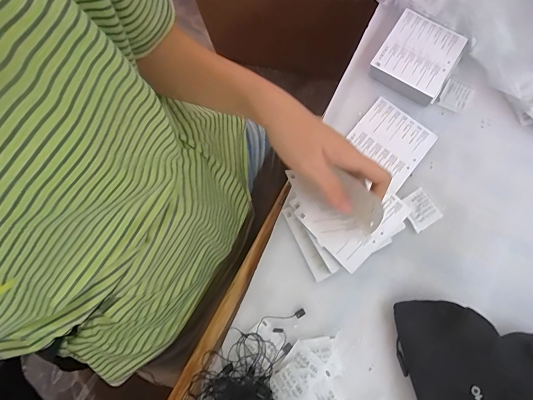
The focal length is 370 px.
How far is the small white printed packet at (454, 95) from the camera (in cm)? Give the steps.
Edge pixels: (462, 82), (448, 110)
Actual size ~ 4.0 cm
Size in pixels = sqrt((462 - 448)**2 + (110 - 82)**2) = 31 px
Depth = focal length * actual size / size in pixels = 370 * 4.0 / 31 = 47.7 cm
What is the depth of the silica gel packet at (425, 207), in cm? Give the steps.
Edge pixels: (409, 194), (431, 225)
Actual size ~ 4.5 cm
Size in pixels = sqrt((431 - 409)**2 + (225 - 194)**2) = 38 px
Depth = focal length * actual size / size in pixels = 370 * 4.5 / 38 = 43.8 cm
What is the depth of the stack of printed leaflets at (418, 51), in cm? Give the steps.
Edge pixels: (436, 23), (396, 91)
Actual size ~ 10.5 cm
Size in pixels = sqrt((436 - 396)**2 + (91 - 23)**2) = 79 px
Depth = focal length * actual size / size in pixels = 370 * 10.5 / 79 = 49.2 cm
